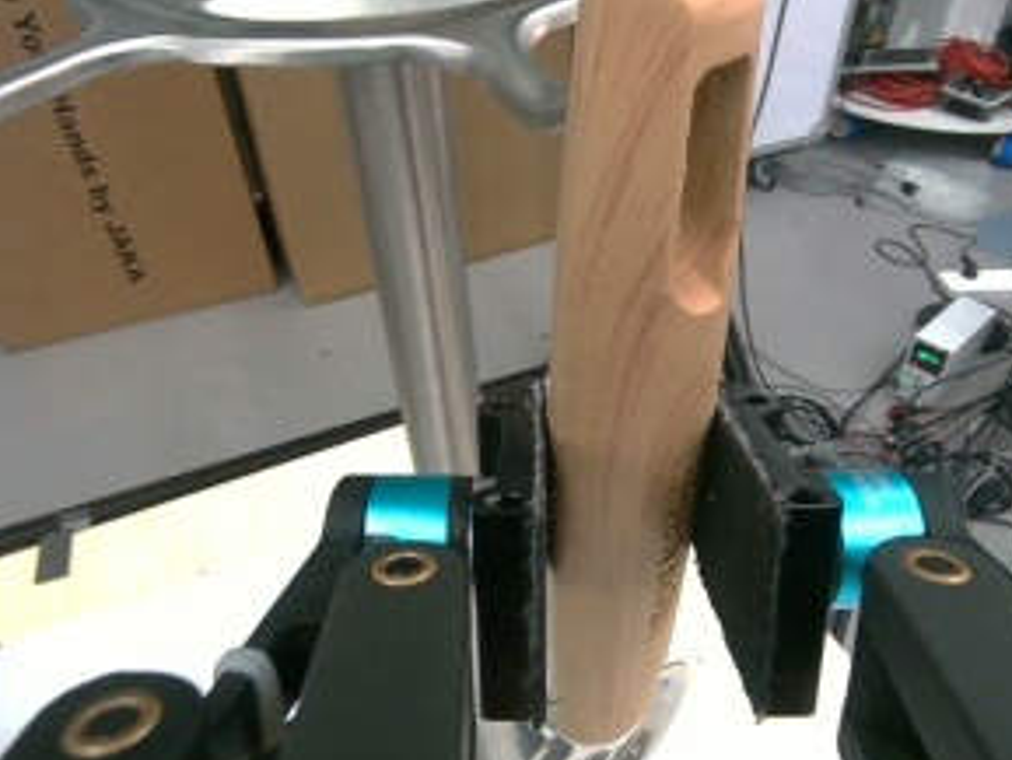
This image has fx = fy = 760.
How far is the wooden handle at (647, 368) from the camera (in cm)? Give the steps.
True size ≈ 2.1 cm
Endpoints: (550, 359), (720, 376)
Size in pixels = √((720 − 550)² + (376 − 359)²) = 171 px
Depth = focal length × true size ÷ size in pixels = 760 × 2.1 ÷ 171 = 9.3 cm
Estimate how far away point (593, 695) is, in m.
0.14
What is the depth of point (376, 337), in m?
1.74
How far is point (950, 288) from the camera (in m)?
1.78
